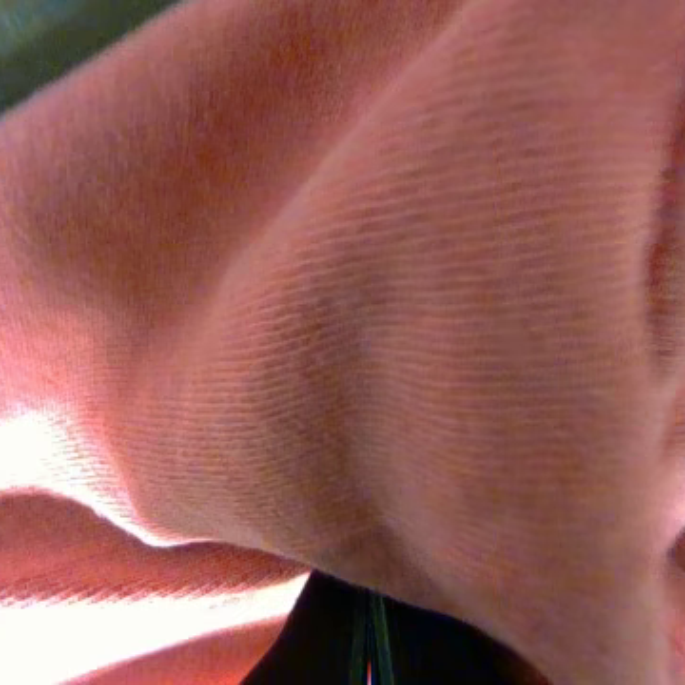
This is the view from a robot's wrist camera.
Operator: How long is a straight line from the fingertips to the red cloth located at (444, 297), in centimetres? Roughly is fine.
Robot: Around 5 centimetres, I'd say.
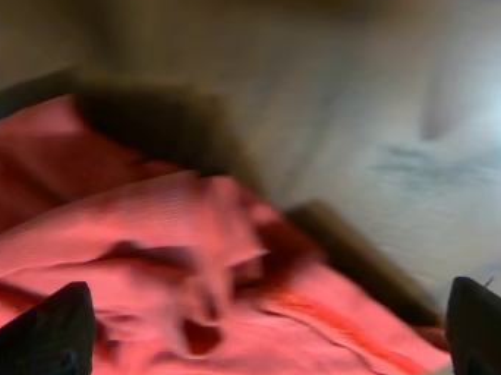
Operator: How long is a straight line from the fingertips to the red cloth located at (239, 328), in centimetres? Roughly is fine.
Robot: Around 5 centimetres, I'd say.
